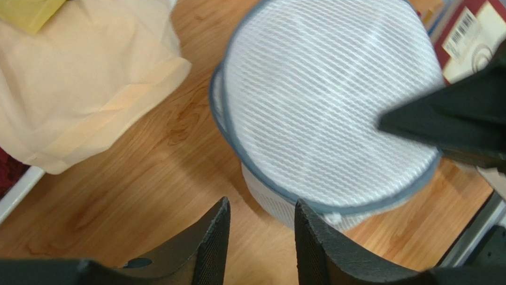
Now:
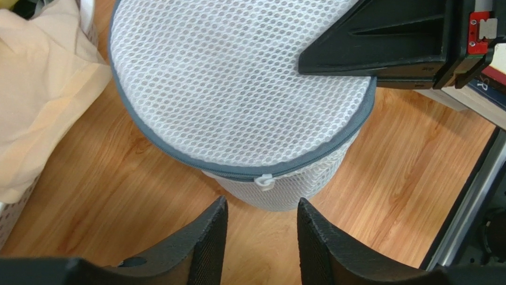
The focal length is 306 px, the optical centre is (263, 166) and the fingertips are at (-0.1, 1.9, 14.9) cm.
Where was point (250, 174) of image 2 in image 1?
[323, 211]
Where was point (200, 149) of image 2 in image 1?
[282, 177]
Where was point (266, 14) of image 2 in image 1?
[363, 72]
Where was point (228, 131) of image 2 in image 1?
[307, 166]
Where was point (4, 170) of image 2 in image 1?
[67, 143]
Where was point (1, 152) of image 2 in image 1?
[70, 124]
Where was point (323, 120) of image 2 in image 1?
[391, 177]
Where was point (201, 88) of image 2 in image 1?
[290, 121]
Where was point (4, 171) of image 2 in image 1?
[67, 144]
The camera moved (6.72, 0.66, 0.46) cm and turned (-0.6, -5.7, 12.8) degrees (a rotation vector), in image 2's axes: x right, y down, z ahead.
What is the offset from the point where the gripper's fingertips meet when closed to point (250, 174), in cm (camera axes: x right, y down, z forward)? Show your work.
In image 1: (323, 211)
Lens distortion: small
With the camera's turn undone = (323, 211) rotated by (0.6, 5.7, -12.8) degrees = (363, 191)
Disparity in x = 363 - 250 = 113 px
Pixels from centre = 363 - 263 = 100 px
Depth = (focal length · move right - pixels from centre · move ahead) / disparity = (306 · 6.72 - 100 · 0.46) / 113 = (2056.32 - 46) / 113 = 2010.32 / 113 = 17.8 cm
Right of the camera = (x - centre x) · depth / focal length = (250 - 263) · 17.8 / 306 = -0.8 cm
Down from the camera = (y - centre y) · depth / focal length = (174 - 166) · 17.8 / 306 = 0.5 cm
Offset = (right, down, depth) - fingertips = (-0.8, 0.5, 17.8) - (-0.1, 1.9, 14.9) = (-0.7, -1.4, 2.9) cm
Between the fingers? no
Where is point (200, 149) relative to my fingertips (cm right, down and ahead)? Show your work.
In image 1: (282, 177)
Lens distortion: small
With the camera's turn undone = (282, 177) rotated by (0.6, 5.7, -12.8) degrees = (314, 166)
Disparity in x = 314 - 200 = 114 px
Pixels from centre = 314 - 263 = 51 px
Depth = (focal length · move right - pixels from centre · move ahead) / disparity = (306 · 6.72 - 51 · 0.46) / 114 = (2056.32 - 23.46) / 114 = 2032.86 / 114 = 17.8 cm
Right of the camera = (x - centre x) · depth / focal length = (200 - 263) · 17.8 / 306 = -3.7 cm
Down from the camera = (y - centre y) · depth / focal length = (149 - 166) · 17.8 / 306 = -1.0 cm
Offset = (right, down, depth) - fingertips = (-3.7, -1.0, 17.8) - (-0.1, 1.9, 14.9) = (-3.6, -2.9, 2.9) cm
Between the fingers? no
